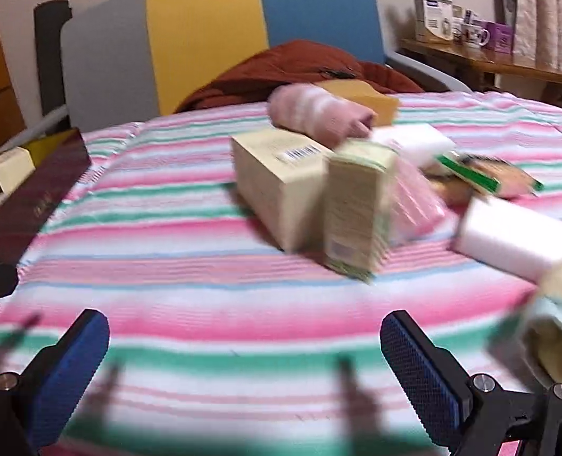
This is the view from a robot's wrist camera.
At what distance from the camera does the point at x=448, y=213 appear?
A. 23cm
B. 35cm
A

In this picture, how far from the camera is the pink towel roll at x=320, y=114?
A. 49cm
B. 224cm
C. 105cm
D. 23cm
D

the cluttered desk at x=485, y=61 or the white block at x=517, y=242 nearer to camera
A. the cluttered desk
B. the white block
B

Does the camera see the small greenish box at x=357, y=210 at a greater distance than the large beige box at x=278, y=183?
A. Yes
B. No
B

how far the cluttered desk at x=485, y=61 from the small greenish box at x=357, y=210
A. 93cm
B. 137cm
A

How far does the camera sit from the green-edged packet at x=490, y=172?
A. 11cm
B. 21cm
B

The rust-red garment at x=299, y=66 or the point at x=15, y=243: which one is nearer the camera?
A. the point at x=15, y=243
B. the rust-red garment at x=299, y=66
A

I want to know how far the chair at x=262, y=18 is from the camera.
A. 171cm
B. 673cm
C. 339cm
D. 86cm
D

